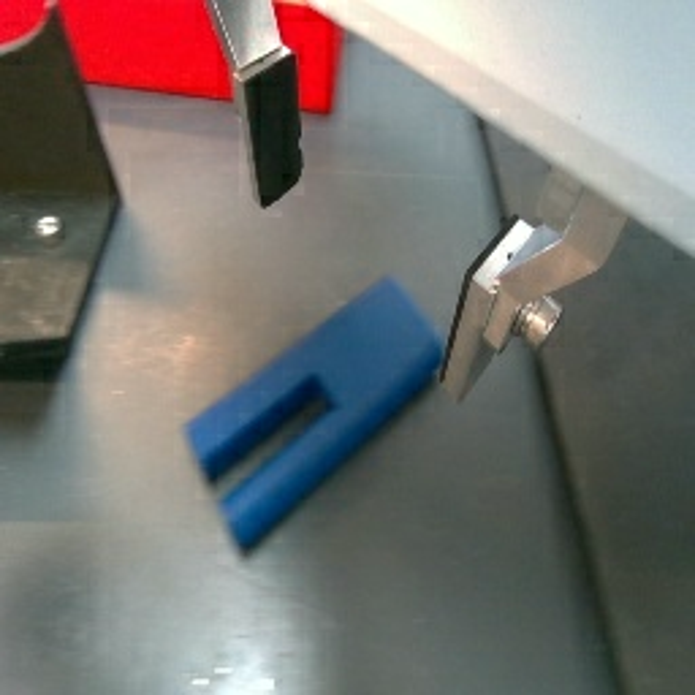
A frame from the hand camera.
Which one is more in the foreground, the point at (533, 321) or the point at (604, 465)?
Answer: The point at (533, 321)
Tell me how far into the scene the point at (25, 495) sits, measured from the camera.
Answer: About 15cm
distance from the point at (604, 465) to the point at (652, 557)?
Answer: About 3cm
